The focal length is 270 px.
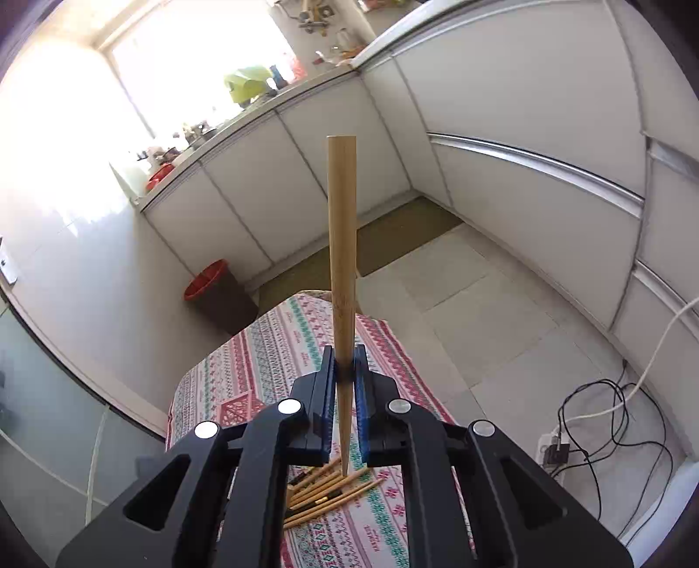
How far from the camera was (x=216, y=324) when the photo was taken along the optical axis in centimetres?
122.9

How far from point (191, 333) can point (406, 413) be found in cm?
118.6

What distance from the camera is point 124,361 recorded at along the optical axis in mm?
606

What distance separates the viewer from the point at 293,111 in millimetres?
949

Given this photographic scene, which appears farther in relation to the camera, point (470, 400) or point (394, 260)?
point (394, 260)

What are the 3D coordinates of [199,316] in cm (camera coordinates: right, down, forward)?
(-69.1, 13.3, 114.9)

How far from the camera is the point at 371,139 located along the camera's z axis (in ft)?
3.55

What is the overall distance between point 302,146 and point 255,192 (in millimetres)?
295

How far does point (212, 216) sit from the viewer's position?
3.668ft

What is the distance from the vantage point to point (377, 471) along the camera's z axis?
0.968ft

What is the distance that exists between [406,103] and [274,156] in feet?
1.96

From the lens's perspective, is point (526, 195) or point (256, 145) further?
point (256, 145)

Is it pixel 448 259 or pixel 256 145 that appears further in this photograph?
pixel 256 145

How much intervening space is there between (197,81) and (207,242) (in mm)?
1139

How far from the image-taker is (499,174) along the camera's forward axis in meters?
0.55

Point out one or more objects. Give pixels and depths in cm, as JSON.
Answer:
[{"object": "pink basket", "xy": [238, 410], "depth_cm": 37.5}]

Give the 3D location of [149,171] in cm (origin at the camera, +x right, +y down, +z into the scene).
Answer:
(-112.9, -67.4, 114.2)

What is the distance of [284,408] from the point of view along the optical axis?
0.239 ft
